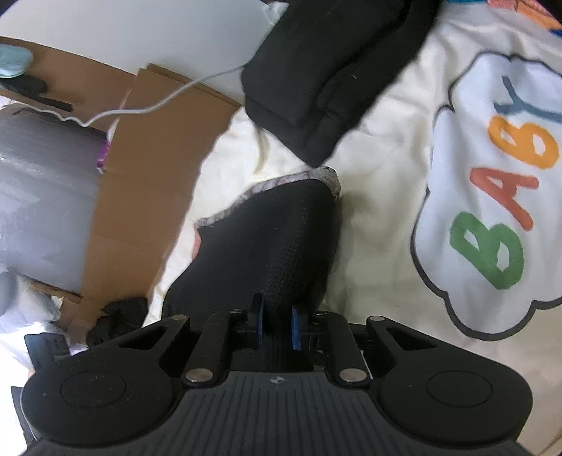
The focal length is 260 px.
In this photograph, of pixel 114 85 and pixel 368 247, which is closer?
pixel 368 247

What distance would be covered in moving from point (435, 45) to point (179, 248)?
0.51 meters

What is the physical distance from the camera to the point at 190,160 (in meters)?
0.50

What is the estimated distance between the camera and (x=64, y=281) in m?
0.67

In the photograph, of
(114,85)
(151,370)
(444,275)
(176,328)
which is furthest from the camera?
(114,85)

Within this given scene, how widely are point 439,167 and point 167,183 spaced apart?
52.1 cm

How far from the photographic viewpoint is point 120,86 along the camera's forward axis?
0.58 metres

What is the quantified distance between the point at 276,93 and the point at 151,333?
27.0 cm

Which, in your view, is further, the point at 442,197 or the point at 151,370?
the point at 442,197

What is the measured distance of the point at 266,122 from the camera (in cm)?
29.5

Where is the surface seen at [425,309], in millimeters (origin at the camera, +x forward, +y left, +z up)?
(124, -81, -40)

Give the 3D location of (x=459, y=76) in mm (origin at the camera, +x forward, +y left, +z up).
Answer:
(121, -124, 110)

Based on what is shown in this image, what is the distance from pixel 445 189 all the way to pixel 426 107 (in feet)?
0.23

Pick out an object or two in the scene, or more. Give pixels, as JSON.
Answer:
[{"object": "white cable", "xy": [157, 105]}]

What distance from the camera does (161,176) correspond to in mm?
505

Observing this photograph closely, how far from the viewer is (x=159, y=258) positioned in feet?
2.20

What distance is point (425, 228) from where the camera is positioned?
0.13 metres

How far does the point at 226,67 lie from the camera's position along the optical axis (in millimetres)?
394
